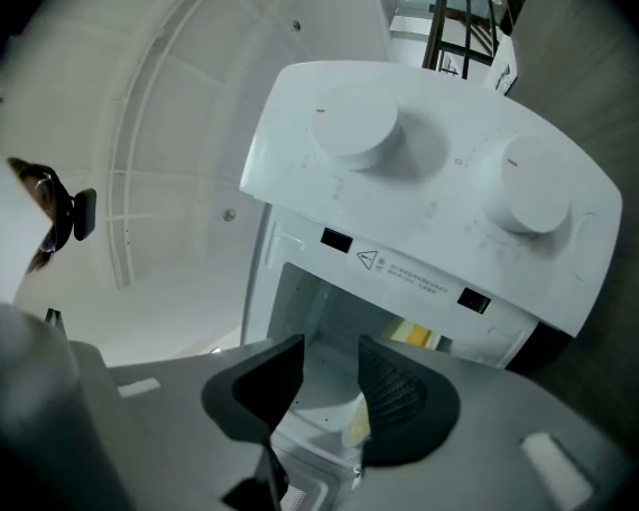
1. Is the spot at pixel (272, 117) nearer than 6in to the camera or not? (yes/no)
Yes.
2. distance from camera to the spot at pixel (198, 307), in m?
The camera is 1.883m from the spot at pixel (198, 307).
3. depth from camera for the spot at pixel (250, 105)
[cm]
Depth: 220.7cm.
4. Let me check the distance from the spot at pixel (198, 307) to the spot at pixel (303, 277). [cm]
Roughly 237.0cm in a straight line.
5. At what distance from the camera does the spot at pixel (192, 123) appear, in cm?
164.9cm.
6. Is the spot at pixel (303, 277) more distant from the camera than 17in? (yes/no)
No.
